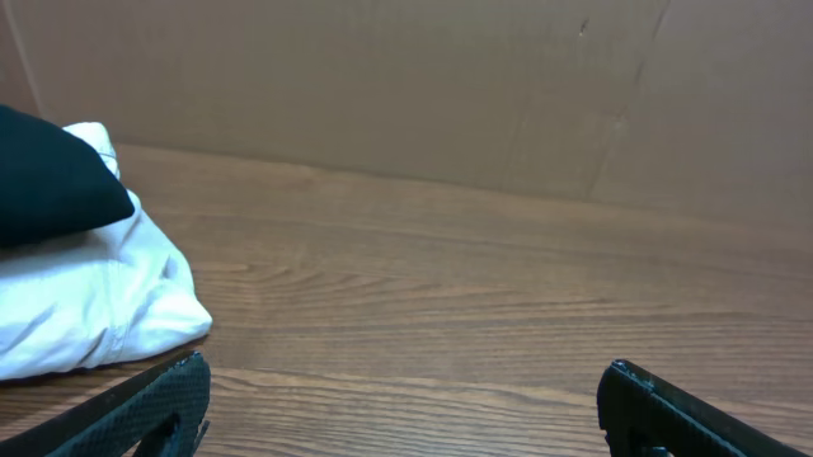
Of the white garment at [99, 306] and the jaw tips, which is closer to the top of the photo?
the white garment at [99, 306]

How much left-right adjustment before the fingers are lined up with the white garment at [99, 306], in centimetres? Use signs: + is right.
-18.9

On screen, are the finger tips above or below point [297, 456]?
above

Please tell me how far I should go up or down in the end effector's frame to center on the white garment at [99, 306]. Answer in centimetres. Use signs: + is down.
8.1

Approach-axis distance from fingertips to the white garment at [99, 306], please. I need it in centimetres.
13.3

